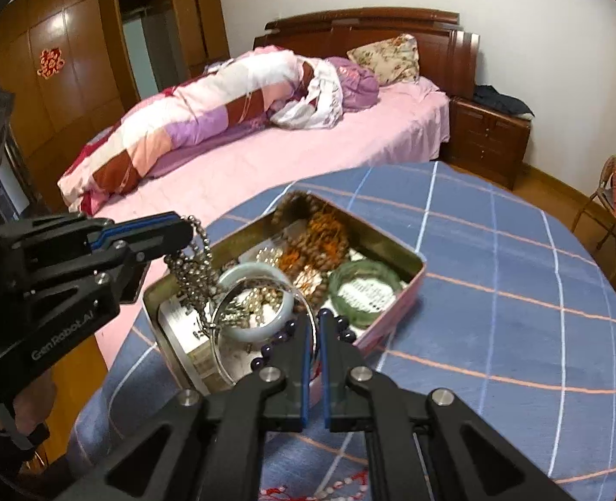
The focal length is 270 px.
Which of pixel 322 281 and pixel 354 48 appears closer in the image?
pixel 322 281

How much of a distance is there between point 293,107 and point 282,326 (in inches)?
36.87

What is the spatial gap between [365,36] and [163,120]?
155.3 cm

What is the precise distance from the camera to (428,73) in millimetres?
1298

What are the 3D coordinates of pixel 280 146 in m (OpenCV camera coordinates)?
(-0.091, -0.344, 0.825)

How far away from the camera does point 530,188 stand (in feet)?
4.239

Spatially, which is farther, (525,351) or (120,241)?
(525,351)

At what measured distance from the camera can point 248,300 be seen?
0.743ft

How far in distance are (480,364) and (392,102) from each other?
4.413 ft

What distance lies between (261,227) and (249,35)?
3039 millimetres

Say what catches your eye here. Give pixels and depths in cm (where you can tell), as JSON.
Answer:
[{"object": "silver bead chain", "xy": [195, 263]}, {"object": "thin silver hoop bangle", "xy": [221, 306]}, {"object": "round table", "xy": [514, 271], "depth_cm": 22.0}, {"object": "open metal tin", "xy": [406, 271], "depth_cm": 21.5}, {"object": "green bangle", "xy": [361, 291]}, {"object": "pale bangle", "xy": [251, 273]}]

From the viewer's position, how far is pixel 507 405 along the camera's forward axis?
13.7 centimetres

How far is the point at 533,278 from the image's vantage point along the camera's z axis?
20.8 centimetres

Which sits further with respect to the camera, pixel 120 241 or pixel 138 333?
pixel 138 333

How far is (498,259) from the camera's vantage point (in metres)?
0.235

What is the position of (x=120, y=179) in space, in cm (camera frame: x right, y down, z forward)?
(-64.2, -24.6, 71.5)

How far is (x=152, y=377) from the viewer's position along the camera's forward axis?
0.590ft

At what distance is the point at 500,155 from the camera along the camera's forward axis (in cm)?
121.6
